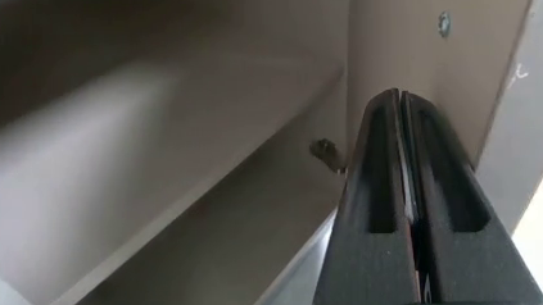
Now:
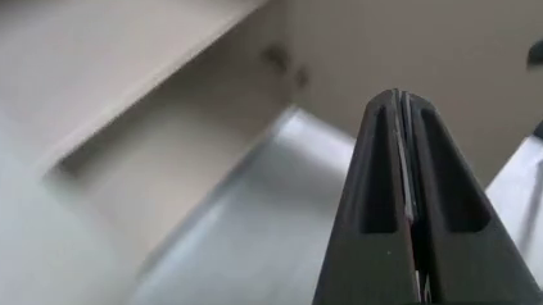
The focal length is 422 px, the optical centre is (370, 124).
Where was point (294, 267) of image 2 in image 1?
out of view
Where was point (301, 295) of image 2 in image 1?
out of view
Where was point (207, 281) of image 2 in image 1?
out of view
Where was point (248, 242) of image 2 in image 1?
out of view
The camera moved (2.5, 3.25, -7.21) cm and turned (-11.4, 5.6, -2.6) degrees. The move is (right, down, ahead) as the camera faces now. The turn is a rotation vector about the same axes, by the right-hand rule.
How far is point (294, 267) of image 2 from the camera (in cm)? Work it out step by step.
In image 1: out of view, so can't triangulate
Depth by eye: about 74.3 cm
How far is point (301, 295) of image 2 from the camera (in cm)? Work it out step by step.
In image 1: out of view, so can't triangulate
Depth by eye: about 72.1 cm
